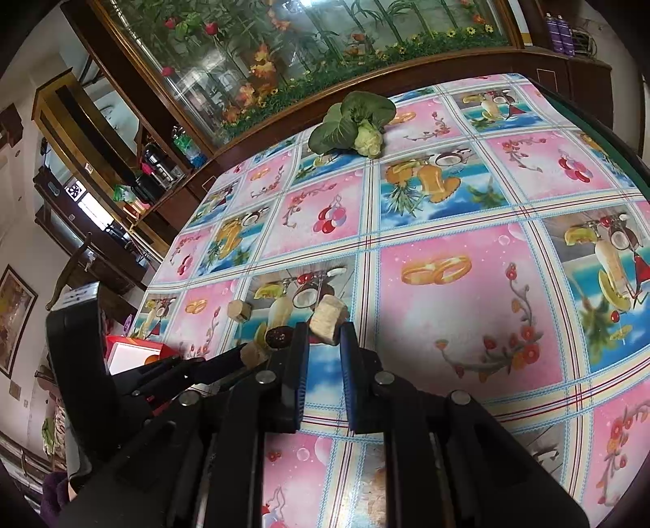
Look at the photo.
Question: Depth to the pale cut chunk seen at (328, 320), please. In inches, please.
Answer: 4.4

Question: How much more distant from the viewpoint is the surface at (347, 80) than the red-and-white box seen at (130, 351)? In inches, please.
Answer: 23.9

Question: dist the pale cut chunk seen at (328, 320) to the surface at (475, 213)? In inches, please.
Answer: 6.3

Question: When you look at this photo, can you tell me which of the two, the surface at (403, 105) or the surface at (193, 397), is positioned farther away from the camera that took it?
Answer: surface at (403, 105)

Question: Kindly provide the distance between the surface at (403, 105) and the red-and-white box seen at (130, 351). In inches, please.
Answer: 24.2

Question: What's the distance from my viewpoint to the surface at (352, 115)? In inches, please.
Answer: 11.7

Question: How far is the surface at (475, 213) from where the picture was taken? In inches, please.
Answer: 7.0

